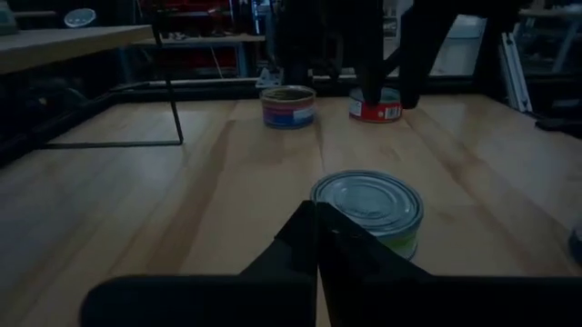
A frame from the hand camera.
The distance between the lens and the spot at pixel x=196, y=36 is 2544 mm.
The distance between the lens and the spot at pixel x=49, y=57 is 188 mm.
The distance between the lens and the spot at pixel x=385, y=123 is 442 mm.
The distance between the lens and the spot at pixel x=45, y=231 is 247 mm.
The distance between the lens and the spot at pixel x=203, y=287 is 35 mm.
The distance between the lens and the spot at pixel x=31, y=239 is 239 mm.
